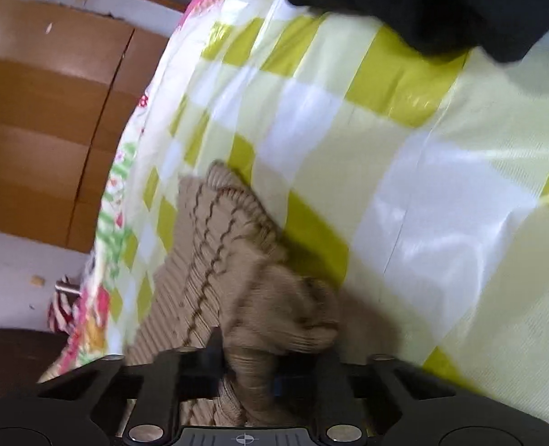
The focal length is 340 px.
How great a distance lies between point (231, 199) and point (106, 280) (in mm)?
515

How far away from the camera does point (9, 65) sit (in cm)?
141.5

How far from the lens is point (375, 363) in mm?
82

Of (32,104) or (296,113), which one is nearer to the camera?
(296,113)

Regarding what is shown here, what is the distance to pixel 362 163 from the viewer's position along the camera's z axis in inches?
5.30

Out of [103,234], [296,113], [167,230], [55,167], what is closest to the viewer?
[296,113]

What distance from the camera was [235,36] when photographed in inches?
12.55

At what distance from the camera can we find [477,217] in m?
0.088

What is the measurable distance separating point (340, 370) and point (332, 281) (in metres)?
0.056

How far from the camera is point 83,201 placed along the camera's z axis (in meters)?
2.032

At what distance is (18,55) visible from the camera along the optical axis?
141.7 cm

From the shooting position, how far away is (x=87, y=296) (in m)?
1.138

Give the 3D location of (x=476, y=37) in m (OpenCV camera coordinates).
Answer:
(0.070, -0.065, 0.088)

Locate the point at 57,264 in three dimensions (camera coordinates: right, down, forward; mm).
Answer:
(-1499, 261, 1985)

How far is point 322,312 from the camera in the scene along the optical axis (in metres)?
0.099

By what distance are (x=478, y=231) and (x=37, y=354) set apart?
1725mm

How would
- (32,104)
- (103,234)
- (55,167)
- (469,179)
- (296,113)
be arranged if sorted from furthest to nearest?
1. (55,167)
2. (32,104)
3. (103,234)
4. (296,113)
5. (469,179)

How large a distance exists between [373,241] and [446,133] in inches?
1.90

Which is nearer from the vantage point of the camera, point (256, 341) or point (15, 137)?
point (256, 341)

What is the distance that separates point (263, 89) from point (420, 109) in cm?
13.6

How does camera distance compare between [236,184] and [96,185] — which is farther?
[96,185]

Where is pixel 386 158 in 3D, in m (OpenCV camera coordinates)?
(0.043, -0.025, 0.124)

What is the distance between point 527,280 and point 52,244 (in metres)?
2.620
